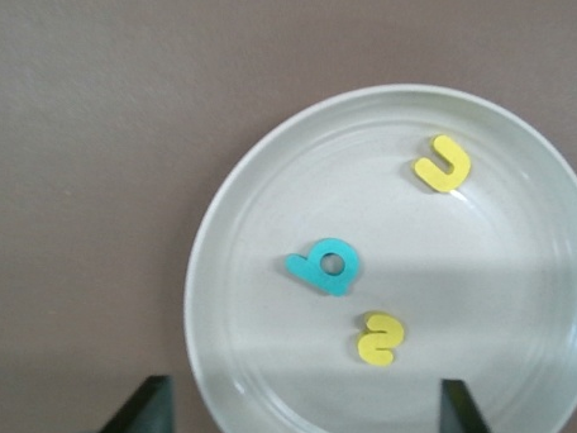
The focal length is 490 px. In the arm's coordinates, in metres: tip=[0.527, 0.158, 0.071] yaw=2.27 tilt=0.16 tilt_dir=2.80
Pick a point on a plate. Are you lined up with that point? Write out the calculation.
Plate: pixel (489, 269)
Spot straight below the gripper: (298, 334)
Gap right in the picture ≈ 0.097 m
Gap up in the picture ≈ 0.028 m
Picture right, in the arm's axes = (cos(yaw), sin(yaw)) = (cos(2.27), sin(2.27)) = (-0.644, 0.765)
Picture up, in the arm's axes = (-sin(yaw), cos(yaw)) = (-0.765, -0.644)
Move = gap right × picture right + gap up × picture up = 0.097 × (-0.644, 0.765) + 0.028 × (-0.765, -0.644) = (-0.084, 0.056) m
Target = tip + move = (0.527, 0.158) + (-0.084, 0.056) = (0.443, 0.214) m
Distance to move = √((-0.084)² + 0.056²) = 0.101 m
Lined up (within 0.02 m)? 0.101 ≥ 0.02, so no
